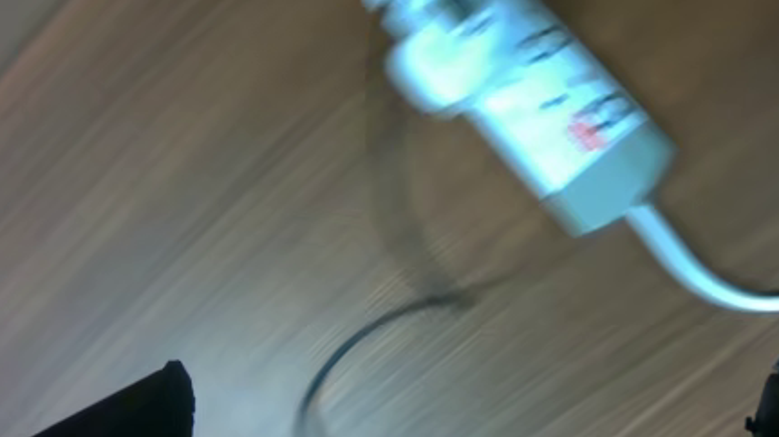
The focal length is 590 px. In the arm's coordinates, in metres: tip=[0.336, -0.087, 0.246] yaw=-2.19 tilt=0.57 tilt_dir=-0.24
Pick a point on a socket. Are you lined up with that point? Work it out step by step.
Socket: at (517, 87)
Going straight down, the gripper lands at: (577, 288)
Gap right in the image ≈ -0.031 m
Gap up in the image ≈ 0.116 m
Image right, in the arm's axes = (cos(yaw), sin(yaw)) = (cos(-2.19), sin(-2.19)) = (-0.580, -0.814)
Image up, in the arm's axes = (-sin(yaw), cos(yaw)) = (0.814, -0.580)
Move = gap right × image right + gap up × image up = -0.031 × (-0.580, -0.814) + 0.116 × (0.814, -0.580) = (0.112, -0.042) m
New position = tip + move = (0.336, -0.087) + (0.112, -0.042) = (0.448, -0.129) m
Distance to move = √(0.112² + (-0.042)²) = 0.120 m
Lined up (within 0.02 m)? 0.120 ≥ 0.02, so no
